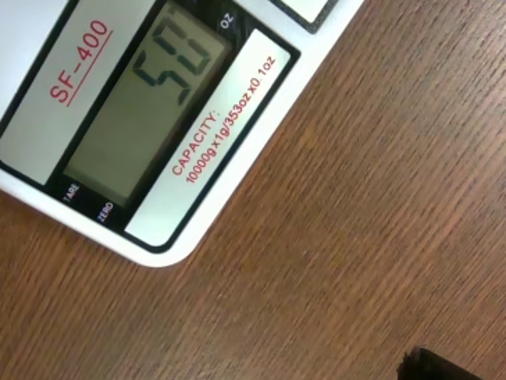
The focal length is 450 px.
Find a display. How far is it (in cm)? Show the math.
Position in the image: (181, 53)
Opposite edges: (94, 189), (200, 23)
Span in pixels = sqrt((200 - 94)^2 + (189 - 23)^2) = 197 px
Physical span ≈ 5.1 cm
Depth = focal length * physical span / span in pixels = 450 * 5.1 / 197 = 11.6 cm
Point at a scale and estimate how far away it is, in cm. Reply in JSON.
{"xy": [98, 77], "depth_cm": 11.5}
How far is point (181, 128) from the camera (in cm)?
12.1
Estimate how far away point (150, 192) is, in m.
0.12
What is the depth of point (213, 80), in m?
0.12
